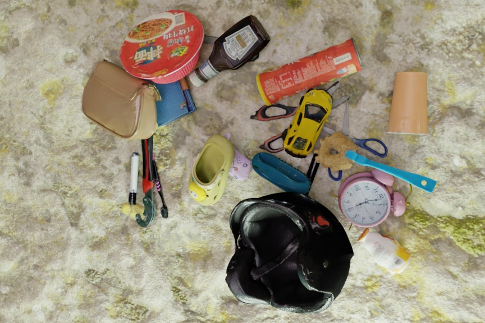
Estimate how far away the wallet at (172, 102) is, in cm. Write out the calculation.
Edges: (154, 83), (162, 126)
Actual size parallel to the image plane ≈ 10.0 cm
Size in pixels = √((162 - 154)² + (126 - 83)²) = 44 px
Focal length ≈ 520 px
Distance = focal length × actual size / size in pixels = 520 × 10.0 / 44 = 118.2 cm
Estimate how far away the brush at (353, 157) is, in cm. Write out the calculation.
Edges: (319, 150), (436, 182)
Actual size parallel to the image plane ≈ 24.4 cm
Size in pixels = √((436 - 319)² + (182 - 150)²) = 121 px
Distance = focal length × actual size / size in pixels = 520 × 24.4 / 121 = 104.9 cm
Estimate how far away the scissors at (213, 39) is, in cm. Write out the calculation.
Edges: (203, 37), (257, 57)
Actual size parallel to the image plane ≈ 12.7 cm
Size in pixels = √((257 - 203)² + (57 - 37)²) = 58 px
Distance = focal length × actual size / size in pixels = 520 × 12.7 / 58 = 113.9 cm
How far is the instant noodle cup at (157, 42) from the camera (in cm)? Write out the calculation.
Edges: (121, 46), (201, 46)
Actual size parallel to the image plane ≈ 17.6 cm
Size in pixels = 201 - 121 = 80 px
Distance = focal length × actual size / size in pixels = 520 × 17.6 / 80 = 114.4 cm
